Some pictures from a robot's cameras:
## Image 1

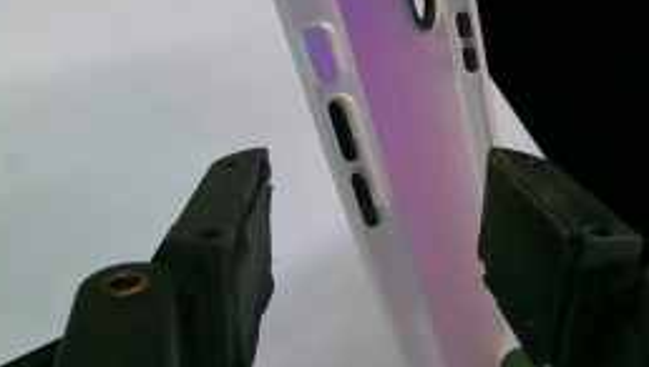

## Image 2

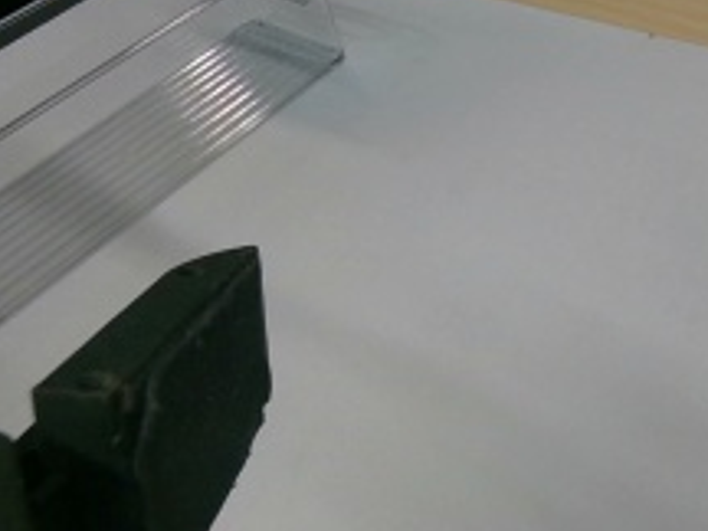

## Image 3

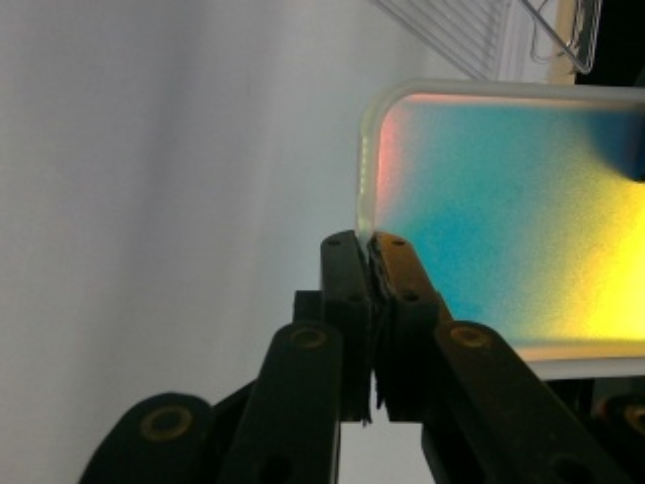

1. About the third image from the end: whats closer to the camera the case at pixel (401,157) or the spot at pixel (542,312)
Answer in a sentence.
Of the case at pixel (401,157) and the spot at pixel (542,312), the lower depth value goes to the spot at pixel (542,312).
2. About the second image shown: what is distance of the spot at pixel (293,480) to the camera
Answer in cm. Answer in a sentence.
The camera is separated from the spot at pixel (293,480) by 25.0 centimetres.
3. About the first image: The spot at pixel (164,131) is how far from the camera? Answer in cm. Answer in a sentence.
The spot at pixel (164,131) appears at a camera distance of 29.5 centimetres.
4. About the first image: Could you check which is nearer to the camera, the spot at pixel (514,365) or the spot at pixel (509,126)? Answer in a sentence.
For the spot at pixel (514,365) versus the spot at pixel (509,126), closer to the camera is the spot at pixel (514,365).
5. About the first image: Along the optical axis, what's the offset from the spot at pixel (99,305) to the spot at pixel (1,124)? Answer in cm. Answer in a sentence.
The front-to-back separation from the spot at pixel (99,305) back to the spot at pixel (1,124) is 18.0 centimetres.
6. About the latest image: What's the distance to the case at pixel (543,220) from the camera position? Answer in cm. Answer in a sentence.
The estimated depth of the case at pixel (543,220) from the camera is 10.9 centimetres.
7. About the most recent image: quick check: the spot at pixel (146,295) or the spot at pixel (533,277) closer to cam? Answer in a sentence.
Between the spot at pixel (533,277) and the spot at pixel (146,295), the nearer to the camera turns out to be the spot at pixel (533,277).
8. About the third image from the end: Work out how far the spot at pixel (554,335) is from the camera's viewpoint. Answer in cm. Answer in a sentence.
In camera coordinates, the spot at pixel (554,335) has a depth of 8.4 centimetres.
